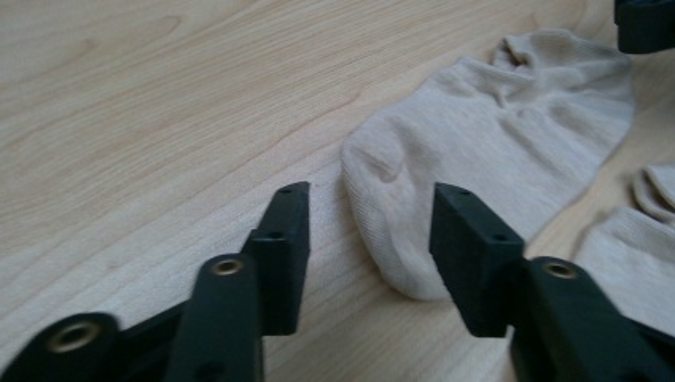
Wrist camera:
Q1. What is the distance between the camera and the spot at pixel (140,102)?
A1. Around 0.149m.

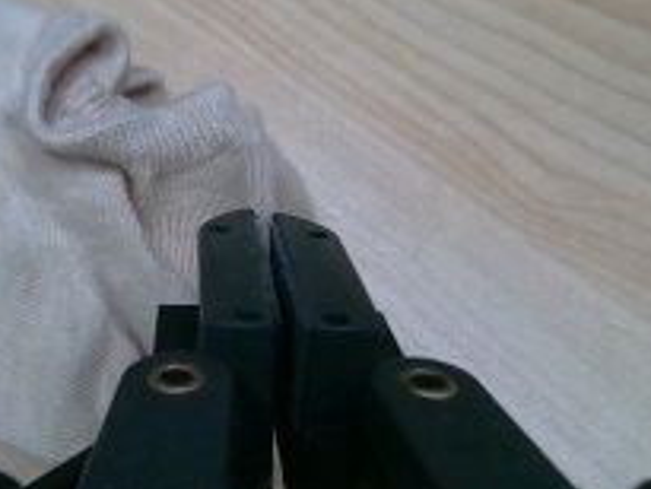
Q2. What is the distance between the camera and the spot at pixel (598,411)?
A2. Around 0.129m.

